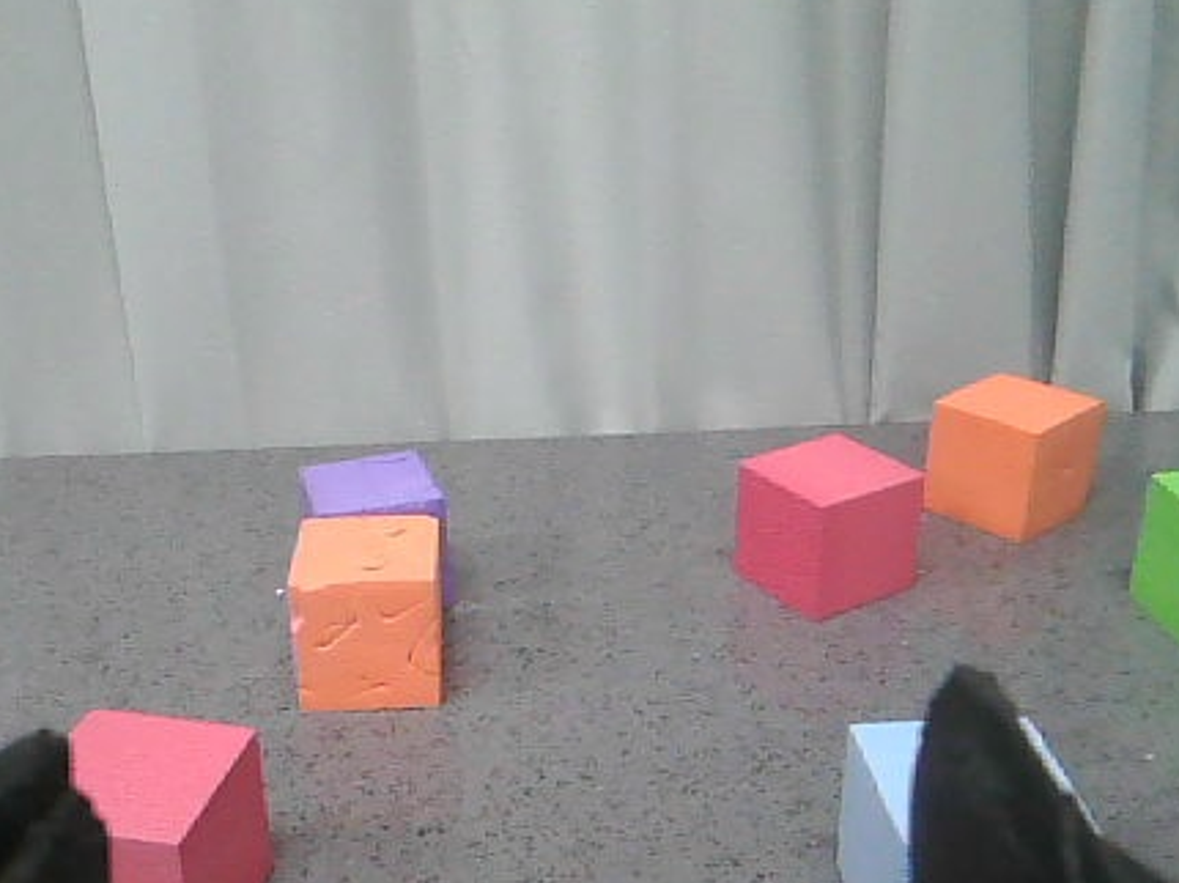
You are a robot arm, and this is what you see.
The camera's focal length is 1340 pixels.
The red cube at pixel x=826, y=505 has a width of 3 inches.
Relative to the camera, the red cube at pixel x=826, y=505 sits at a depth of 23 inches.
